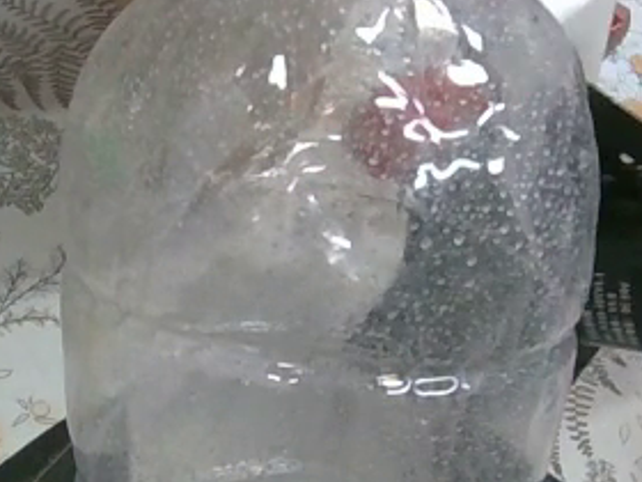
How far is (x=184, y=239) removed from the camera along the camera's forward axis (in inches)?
3.07

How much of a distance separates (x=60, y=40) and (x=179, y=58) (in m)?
0.442

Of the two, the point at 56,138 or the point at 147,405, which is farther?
the point at 56,138

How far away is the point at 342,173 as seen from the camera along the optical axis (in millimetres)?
76

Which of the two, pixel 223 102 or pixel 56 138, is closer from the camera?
pixel 223 102

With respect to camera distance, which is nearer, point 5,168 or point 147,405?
point 147,405

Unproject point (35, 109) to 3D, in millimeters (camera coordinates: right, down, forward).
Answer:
(-147, -67, 463)

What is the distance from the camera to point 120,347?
83 millimetres

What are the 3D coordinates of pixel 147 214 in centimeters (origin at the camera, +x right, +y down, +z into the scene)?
(-1.5, -0.2, 7.9)

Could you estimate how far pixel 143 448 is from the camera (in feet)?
0.274

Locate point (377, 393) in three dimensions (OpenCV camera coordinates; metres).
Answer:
(0.005, 0.014, 0.079)

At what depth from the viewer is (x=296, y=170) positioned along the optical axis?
0.250 feet

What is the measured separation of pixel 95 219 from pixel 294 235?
0.82 inches

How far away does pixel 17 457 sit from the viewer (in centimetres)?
11.7

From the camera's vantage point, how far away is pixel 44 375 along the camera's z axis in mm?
386

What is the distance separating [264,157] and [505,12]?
0.090ft

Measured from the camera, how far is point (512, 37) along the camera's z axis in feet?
0.278

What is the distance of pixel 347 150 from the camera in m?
0.077

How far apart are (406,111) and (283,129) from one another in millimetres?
11
